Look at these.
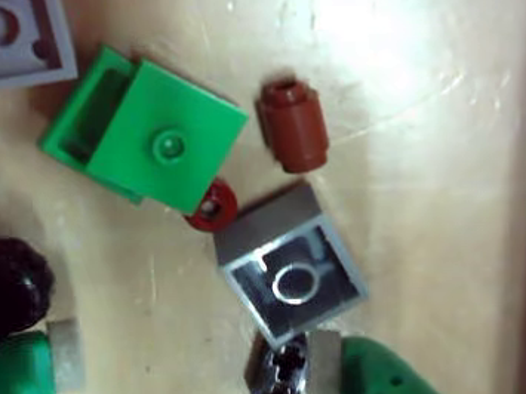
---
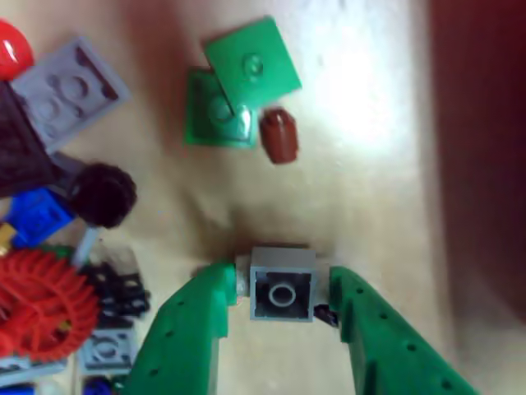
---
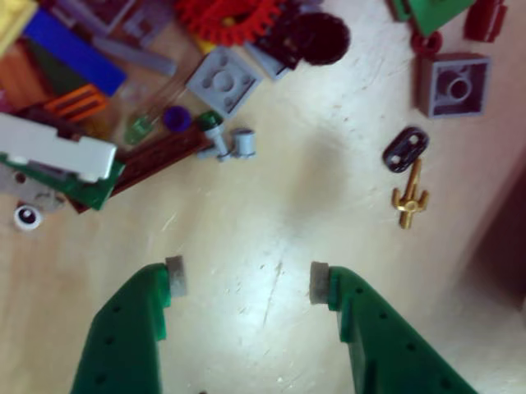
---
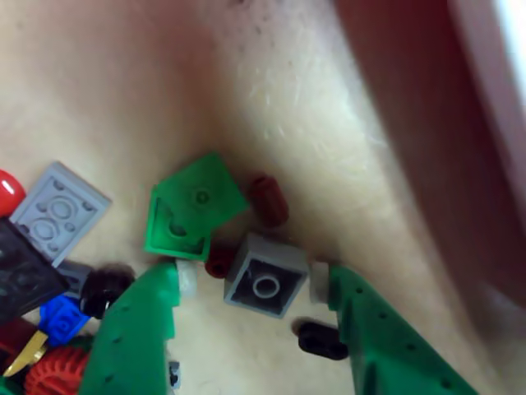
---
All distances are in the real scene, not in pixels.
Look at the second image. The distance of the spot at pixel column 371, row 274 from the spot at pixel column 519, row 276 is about 74 millimetres.
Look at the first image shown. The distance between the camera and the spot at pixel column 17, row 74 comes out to 95 millimetres.
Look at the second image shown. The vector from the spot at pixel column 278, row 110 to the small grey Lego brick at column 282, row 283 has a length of 67 millimetres.
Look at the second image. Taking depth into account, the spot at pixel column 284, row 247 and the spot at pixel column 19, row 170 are 104 millimetres apart.
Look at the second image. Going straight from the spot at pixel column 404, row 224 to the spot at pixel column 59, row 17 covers 154 millimetres.
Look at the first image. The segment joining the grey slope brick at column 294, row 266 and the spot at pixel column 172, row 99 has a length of 47 millimetres.
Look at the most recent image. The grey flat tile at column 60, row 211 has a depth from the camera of 111 millimetres.
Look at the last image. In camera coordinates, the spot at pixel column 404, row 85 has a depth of 97 millimetres.
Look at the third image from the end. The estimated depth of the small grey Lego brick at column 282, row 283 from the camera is 114 millimetres.
